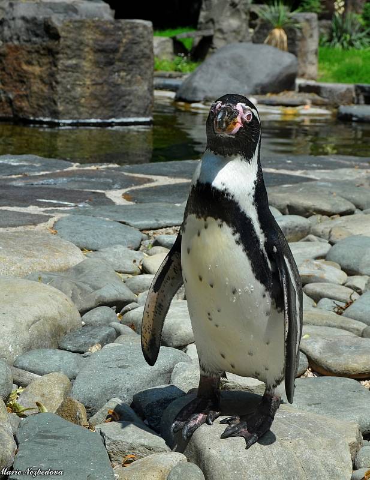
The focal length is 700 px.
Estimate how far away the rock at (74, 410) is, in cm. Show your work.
Edges: (57, 409), (88, 424)
Actual size ≈ 13.5 cm
Size in the image = √((88 - 57)² + (424 - 409)²) = 34 px
Depth = focal length × actual size / size in the image = 700 × 13.5 / 34 = 277.9 cm
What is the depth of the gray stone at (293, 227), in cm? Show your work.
Edges: (278, 224), (311, 224)
Actual size ≈ 25.1 cm
Size in the image = 311 - 278 = 33 px
Depth = focal length × actual size / size in the image = 700 × 25.1 / 33 = 532.4 cm
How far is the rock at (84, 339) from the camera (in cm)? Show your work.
Edges: (59, 348), (114, 329)
Actual size ≈ 28.8 cm
Size in the image = √((114 - 59)² + (348 - 329)²) = 58 px
Depth = focal length × actual size / size in the image = 700 × 28.8 / 58 = 347.6 cm
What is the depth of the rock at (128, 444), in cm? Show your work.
Edges: (94, 428), (170, 450)
Actual size ≈ 29.1 cm
Size in the image = √((170 - 94)² + (450 - 428)²) = 79 px
Depth = focal length × actual size / size in the image = 700 × 29.1 / 79 = 257.8 cm
